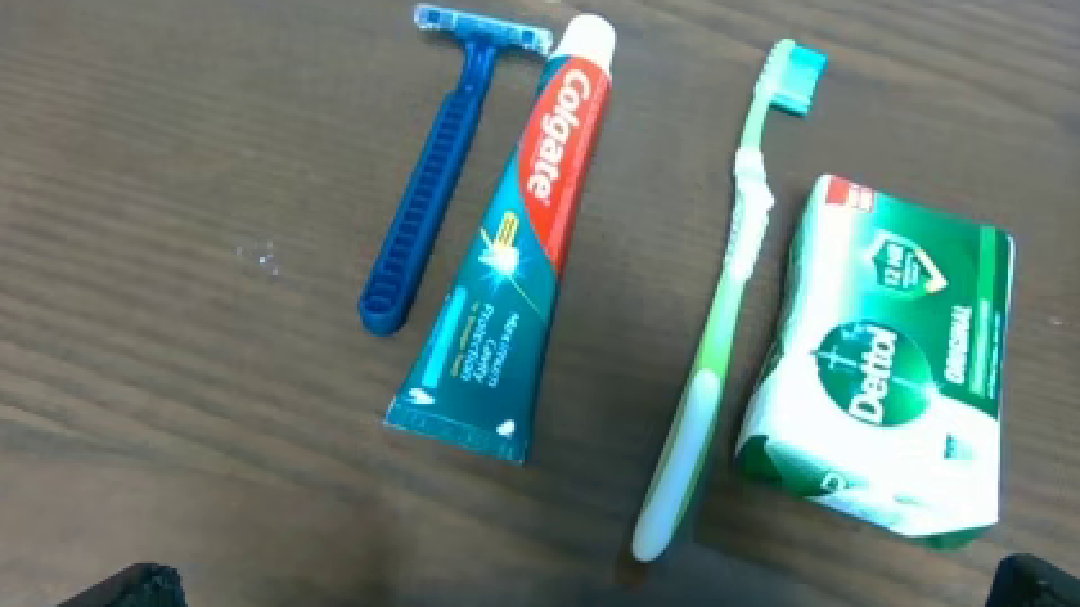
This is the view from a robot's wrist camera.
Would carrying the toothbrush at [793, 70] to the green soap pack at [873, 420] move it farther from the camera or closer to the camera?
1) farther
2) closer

2) closer

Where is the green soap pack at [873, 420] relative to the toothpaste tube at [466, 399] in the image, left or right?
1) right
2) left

1) right

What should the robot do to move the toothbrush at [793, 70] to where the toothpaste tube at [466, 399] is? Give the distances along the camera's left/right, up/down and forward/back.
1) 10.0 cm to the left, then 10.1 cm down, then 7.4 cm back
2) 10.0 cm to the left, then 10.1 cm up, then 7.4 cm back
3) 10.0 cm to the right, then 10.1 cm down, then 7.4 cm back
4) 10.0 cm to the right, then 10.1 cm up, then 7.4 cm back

1) 10.0 cm to the left, then 10.1 cm down, then 7.4 cm back

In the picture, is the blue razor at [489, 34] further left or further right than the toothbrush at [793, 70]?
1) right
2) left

2) left

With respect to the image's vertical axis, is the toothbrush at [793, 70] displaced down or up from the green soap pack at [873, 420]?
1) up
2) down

1) up

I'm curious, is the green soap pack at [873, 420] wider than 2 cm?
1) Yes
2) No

1) Yes

